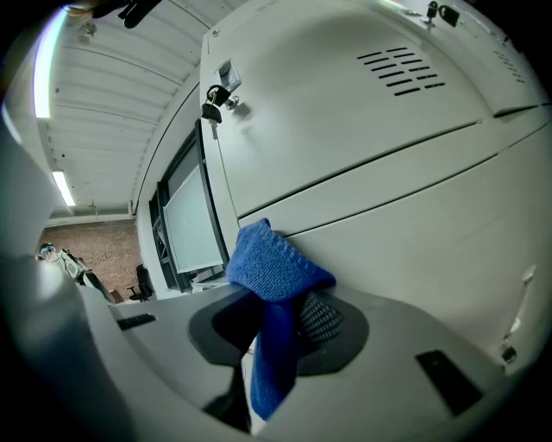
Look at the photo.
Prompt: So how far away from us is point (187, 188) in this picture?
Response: 1.6 metres, roughly.

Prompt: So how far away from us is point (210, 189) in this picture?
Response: 1.3 metres, roughly.

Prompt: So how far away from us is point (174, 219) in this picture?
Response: 1.9 metres, roughly.

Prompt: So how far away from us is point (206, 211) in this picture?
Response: 1.4 metres, roughly.

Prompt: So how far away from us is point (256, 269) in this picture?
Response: 0.1 metres, roughly.

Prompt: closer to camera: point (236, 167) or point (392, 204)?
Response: Looks like point (392, 204).

